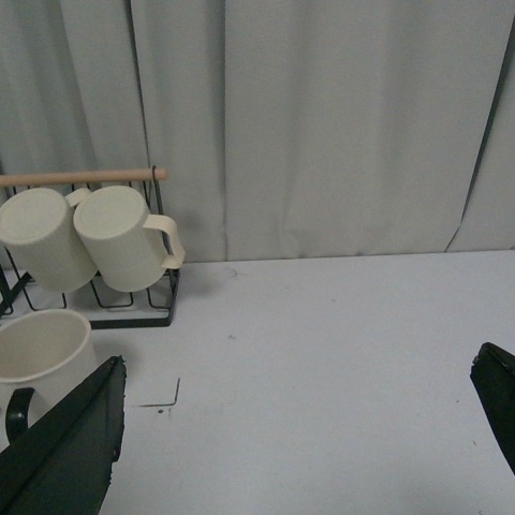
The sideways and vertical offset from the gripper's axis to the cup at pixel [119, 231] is 136 mm to the left and 115 mm down.
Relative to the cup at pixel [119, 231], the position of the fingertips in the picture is lower.
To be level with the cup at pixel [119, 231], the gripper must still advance 306 mm.
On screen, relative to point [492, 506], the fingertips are higher.
